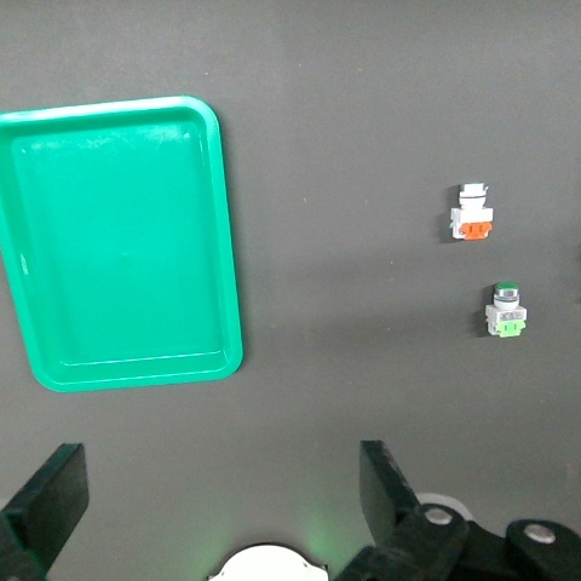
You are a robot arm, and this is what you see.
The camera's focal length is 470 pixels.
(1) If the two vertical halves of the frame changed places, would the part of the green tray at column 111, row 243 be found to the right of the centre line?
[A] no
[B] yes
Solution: [B] yes
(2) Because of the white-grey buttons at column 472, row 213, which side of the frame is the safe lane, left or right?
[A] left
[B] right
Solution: [A] left
